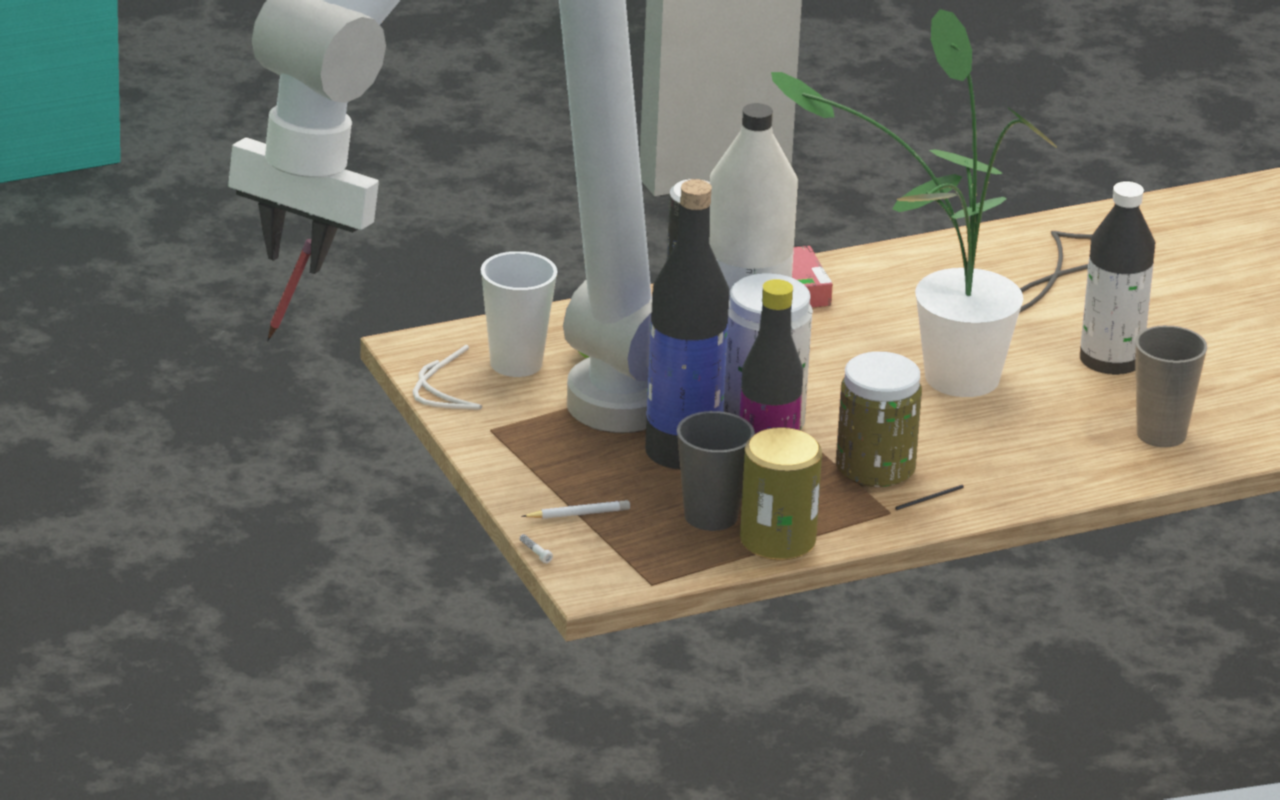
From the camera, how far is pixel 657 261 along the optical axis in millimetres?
6952

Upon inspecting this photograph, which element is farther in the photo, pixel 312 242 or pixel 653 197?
pixel 653 197

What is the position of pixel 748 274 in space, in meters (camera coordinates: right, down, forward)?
(0.109, -0.126, 4.981)

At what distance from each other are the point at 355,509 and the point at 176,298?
23.03 inches

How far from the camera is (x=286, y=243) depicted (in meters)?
6.956

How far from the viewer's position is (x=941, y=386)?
508.5cm

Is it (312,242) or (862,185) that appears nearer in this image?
(312,242)

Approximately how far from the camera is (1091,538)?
6.387 metres

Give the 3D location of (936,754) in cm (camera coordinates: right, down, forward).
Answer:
(35.6, 42.6, 596.6)

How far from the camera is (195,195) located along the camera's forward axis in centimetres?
706.3

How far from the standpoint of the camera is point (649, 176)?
710.8 centimetres

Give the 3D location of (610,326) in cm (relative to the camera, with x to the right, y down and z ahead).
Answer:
(-2.9, -7.3, 494.7)

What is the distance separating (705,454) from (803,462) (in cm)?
10.0

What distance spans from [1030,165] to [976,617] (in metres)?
1.192

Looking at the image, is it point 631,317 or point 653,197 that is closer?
point 631,317

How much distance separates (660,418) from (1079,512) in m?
0.424

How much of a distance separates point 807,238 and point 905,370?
2.137 meters

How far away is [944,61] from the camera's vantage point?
4932mm

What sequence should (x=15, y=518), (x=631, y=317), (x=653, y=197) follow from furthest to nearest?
(x=653, y=197) > (x=15, y=518) > (x=631, y=317)

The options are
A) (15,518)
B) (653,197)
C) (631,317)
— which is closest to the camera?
(631,317)

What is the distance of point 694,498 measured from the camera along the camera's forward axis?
15.848 ft

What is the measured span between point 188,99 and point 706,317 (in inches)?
101.83

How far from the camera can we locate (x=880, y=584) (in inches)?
247.12
